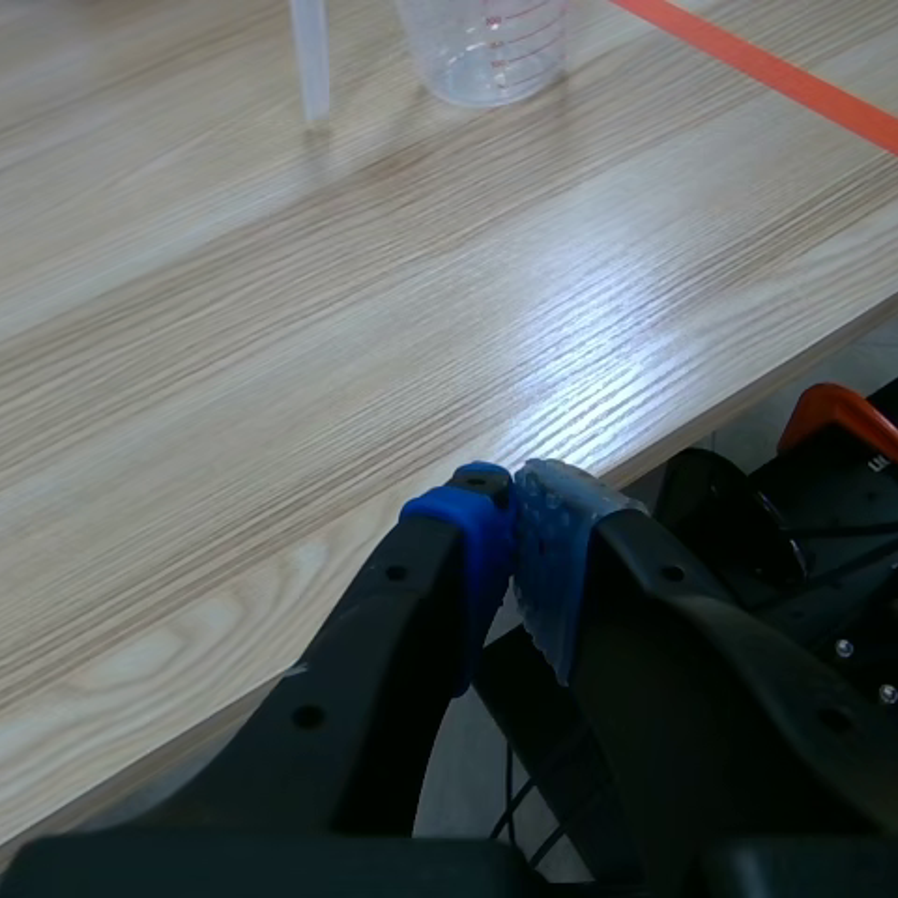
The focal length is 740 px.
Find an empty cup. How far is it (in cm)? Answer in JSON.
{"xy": [487, 42], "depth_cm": 32.2}
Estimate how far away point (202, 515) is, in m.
0.252
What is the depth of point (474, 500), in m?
0.106
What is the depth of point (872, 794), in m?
0.056
